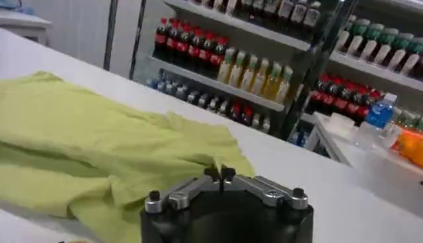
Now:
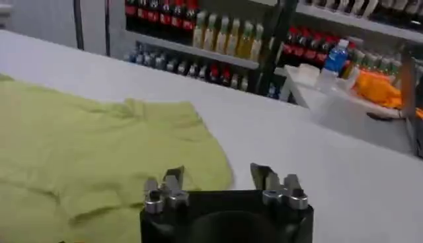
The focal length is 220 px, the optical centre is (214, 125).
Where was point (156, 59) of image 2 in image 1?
[178, 89]
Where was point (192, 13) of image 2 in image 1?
[221, 48]
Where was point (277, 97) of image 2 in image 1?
[302, 145]
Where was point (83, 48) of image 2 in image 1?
[108, 69]
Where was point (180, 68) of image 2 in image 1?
[200, 100]
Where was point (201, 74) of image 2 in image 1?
[221, 110]
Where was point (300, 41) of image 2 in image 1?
[330, 89]
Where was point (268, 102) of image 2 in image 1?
[306, 155]
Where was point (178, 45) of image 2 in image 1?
[203, 78]
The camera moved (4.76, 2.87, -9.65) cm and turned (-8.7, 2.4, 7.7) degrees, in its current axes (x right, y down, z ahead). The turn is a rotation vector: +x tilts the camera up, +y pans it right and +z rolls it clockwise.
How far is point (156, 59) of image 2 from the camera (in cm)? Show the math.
In image 1: (178, 89)
Lens distortion: small
With the camera's turn undone = (178, 89) rotated by (8.7, -2.4, -7.7) degrees = (160, 59)
Shift in x = 160 - 156 = 4 px, too small to triangulate
Depth ≈ 141.2 cm
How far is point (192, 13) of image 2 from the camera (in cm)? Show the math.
In image 1: (221, 48)
Lens distortion: small
With the camera's turn undone = (221, 48) rotated by (8.7, -2.4, -7.7) degrees = (199, 8)
Shift in x = 199 - 192 = 7 px, too small to triangulate
Depth ≈ 127.9 cm
